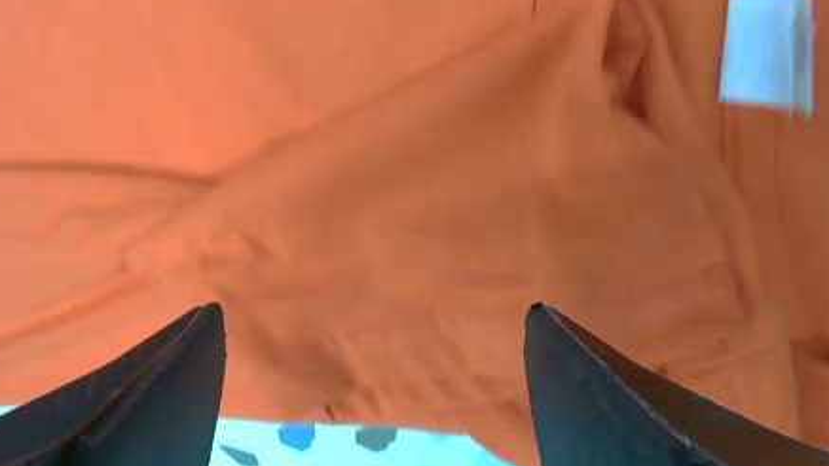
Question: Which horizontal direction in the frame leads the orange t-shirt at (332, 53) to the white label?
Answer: right

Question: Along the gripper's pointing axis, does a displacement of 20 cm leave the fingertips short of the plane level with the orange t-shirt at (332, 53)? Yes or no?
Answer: No

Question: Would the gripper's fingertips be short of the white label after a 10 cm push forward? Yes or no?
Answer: No

